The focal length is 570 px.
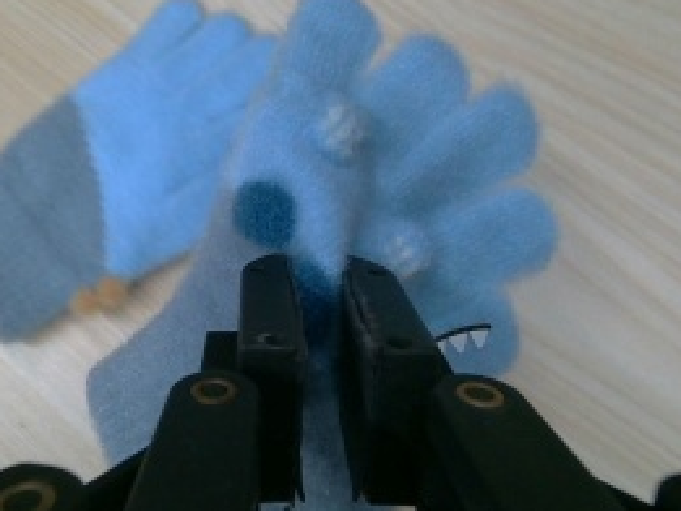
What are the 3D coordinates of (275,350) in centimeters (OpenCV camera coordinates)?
(-0.8, 1.2, 7.0)

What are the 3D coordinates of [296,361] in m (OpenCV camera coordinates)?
(-0.006, 0.013, 0.070)

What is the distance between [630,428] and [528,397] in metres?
0.029

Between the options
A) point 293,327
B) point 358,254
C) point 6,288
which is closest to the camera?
point 293,327

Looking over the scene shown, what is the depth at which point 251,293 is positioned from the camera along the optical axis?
81mm

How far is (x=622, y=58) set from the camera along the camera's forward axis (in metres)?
0.205

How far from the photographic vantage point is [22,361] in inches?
7.13

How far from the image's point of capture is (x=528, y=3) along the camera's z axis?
0.683 ft

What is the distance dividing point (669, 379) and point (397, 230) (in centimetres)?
13.0

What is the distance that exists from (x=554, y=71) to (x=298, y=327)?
0.166 meters

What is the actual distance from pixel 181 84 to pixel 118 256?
0.064 meters

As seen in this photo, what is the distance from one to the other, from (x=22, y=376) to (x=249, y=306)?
14.5cm

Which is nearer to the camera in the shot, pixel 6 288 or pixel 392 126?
pixel 392 126

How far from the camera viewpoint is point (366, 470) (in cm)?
7.3

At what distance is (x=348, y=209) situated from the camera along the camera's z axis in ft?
0.303

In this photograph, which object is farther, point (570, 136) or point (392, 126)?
point (570, 136)

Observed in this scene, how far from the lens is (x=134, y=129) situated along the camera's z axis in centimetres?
18.6

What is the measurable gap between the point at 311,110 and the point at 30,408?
0.500ft

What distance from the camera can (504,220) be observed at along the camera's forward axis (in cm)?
10.2

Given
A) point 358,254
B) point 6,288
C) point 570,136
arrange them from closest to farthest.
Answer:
point 358,254, point 6,288, point 570,136

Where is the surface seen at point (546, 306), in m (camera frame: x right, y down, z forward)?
(0.063, 0.016, 0.188)

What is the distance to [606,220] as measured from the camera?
7.64 inches

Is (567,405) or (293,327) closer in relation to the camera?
(293,327)
